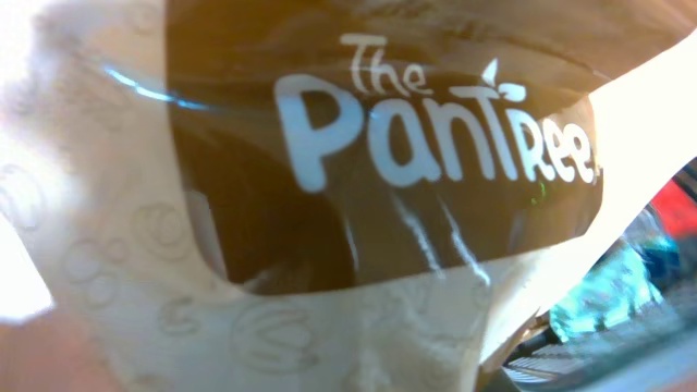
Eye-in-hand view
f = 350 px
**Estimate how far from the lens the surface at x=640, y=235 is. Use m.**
0.407 metres

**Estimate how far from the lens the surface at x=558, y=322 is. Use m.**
0.394 metres

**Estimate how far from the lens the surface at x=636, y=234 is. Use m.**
0.408 metres

